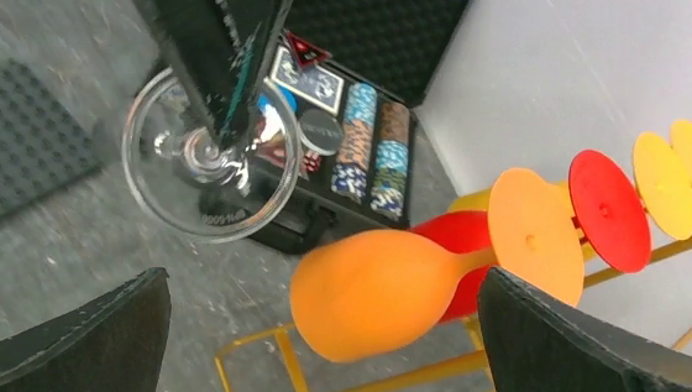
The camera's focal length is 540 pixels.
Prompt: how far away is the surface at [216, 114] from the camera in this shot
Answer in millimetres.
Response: 197 mm

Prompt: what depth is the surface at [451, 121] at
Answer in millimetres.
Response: 822 mm

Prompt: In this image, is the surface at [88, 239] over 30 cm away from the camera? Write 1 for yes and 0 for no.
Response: 1

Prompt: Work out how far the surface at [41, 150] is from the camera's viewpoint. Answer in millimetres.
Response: 491 mm

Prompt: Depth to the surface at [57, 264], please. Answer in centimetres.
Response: 46.8 cm

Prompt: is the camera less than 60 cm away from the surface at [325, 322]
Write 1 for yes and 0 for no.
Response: 1

